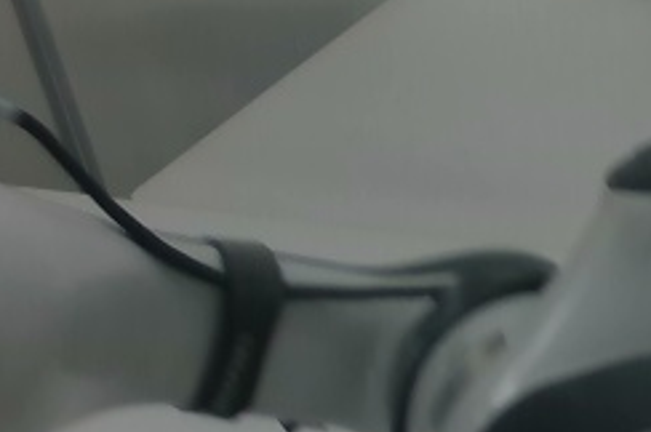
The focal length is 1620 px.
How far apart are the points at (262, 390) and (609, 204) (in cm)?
15.5
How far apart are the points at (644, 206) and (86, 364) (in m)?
0.189
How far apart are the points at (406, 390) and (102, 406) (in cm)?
10.7
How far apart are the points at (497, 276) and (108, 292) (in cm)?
15.2
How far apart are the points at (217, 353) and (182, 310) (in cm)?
2.2
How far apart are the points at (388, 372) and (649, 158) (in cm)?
13.4
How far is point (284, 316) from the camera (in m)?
0.596
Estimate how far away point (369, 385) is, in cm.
61.6
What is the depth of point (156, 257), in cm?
56.6
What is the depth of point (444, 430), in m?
0.539
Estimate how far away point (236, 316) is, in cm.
58.8
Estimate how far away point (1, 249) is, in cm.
46.8
